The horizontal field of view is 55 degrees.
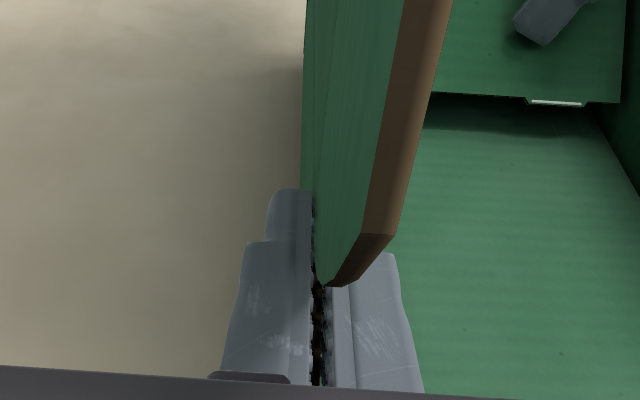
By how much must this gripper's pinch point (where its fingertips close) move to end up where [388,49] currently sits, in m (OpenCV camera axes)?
(0.005, -0.016, -0.124)

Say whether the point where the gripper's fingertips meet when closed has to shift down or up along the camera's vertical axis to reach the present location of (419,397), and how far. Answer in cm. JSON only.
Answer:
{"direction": "down", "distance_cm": 1.8}

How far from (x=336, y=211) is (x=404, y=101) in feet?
0.116

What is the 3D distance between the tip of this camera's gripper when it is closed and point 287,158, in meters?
0.142

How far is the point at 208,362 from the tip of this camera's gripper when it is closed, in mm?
83

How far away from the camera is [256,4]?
422 mm

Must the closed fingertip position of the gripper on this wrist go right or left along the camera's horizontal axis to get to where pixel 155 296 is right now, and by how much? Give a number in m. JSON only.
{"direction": "left", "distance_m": 0.062}

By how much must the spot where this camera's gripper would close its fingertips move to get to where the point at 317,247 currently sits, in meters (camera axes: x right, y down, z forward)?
(0.000, 0.003, -0.048)

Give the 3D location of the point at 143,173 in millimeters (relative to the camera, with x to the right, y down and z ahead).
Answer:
(-83, -12, 287)

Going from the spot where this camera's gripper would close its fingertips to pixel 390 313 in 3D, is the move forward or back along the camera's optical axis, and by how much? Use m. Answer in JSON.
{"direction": "back", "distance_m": 0.051}

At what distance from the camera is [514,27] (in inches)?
11.54

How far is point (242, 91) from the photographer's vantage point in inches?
13.50

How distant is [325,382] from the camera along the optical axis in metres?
0.110

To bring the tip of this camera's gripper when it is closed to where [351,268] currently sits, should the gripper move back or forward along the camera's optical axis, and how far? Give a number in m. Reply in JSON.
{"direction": "back", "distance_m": 0.099}

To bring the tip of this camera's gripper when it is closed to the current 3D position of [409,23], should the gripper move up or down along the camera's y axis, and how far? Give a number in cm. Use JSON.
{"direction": "up", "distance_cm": 1.7}

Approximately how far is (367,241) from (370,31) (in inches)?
0.70

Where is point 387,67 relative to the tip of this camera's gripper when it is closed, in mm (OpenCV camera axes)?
(5, -15, -124)

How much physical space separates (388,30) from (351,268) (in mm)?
31

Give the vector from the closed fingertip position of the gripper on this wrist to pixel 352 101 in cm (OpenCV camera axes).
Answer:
(0.4, -1.7, -10.0)

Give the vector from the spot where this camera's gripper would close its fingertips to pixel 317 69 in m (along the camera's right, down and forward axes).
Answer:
(0.000, -0.043, 0.010)
